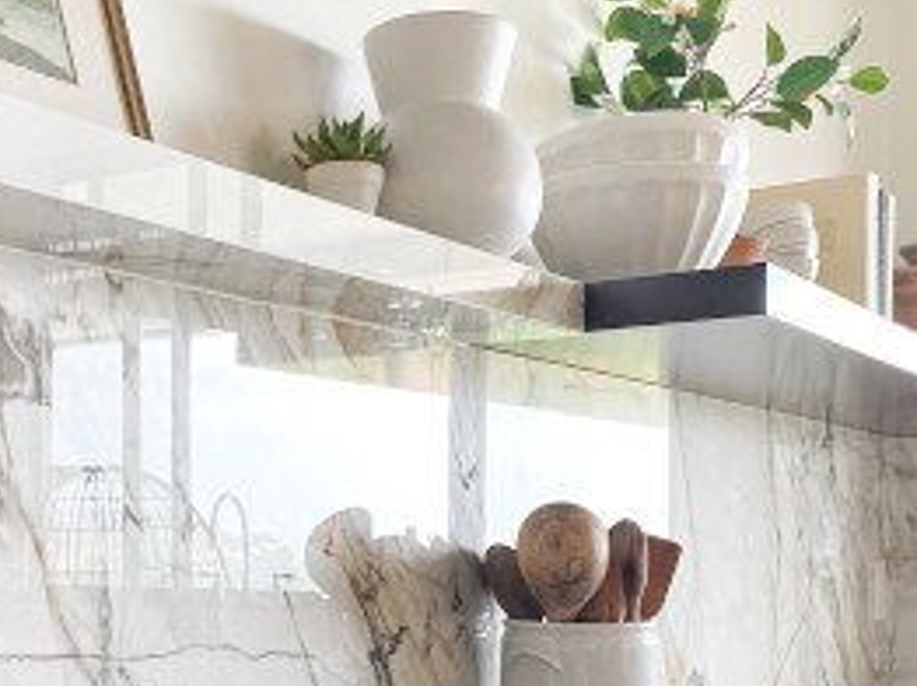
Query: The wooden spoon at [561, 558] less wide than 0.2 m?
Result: Yes
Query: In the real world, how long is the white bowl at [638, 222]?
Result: 0.2 m
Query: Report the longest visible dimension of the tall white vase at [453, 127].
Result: 0.2 m
